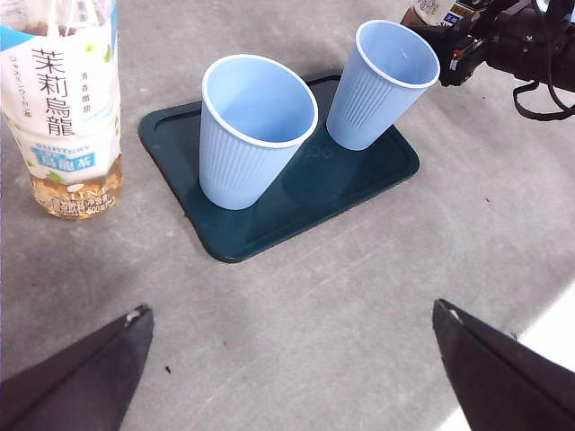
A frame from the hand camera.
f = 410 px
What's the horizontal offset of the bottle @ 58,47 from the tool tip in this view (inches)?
For the fingers to line up with the bottle @ 58,47, the hand should shift 4.2 in to the left.
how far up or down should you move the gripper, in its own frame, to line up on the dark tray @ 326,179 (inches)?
The gripper's vertical error to the dark tray @ 326,179, expressed in its own frame, is 1.5 in down.
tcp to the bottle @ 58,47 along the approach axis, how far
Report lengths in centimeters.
The remaining forward travel before the fingers are even with the bottle @ 58,47 is 9.4 cm.
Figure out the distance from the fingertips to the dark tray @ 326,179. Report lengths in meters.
The dark tray @ 326,179 sits 0.299 m from the gripper's fingertips.
